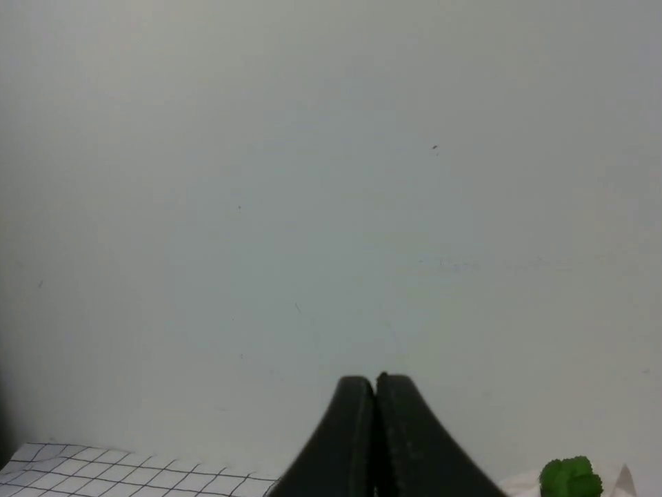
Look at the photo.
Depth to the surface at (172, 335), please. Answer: 812mm.
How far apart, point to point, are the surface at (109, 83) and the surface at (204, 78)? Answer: 139mm.
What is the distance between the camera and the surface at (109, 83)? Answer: 766mm.
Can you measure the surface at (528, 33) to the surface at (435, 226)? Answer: 198mm.
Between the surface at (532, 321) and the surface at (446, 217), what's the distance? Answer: 133mm.
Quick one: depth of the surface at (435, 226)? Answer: 633mm.
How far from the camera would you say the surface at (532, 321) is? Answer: 609mm.
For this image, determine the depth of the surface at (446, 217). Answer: 625mm.
